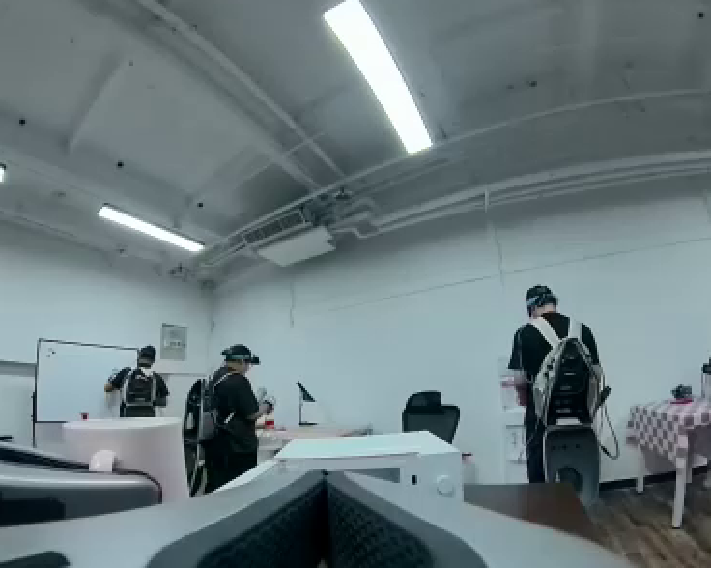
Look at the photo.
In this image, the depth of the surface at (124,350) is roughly 2.90 meters.
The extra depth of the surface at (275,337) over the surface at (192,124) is 1.52 meters.
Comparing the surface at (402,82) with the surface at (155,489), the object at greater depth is the surface at (402,82).
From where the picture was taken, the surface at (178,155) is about 2.55 meters away.
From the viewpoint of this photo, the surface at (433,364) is 2.81 meters away.
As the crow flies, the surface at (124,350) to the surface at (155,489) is 3.95 meters.
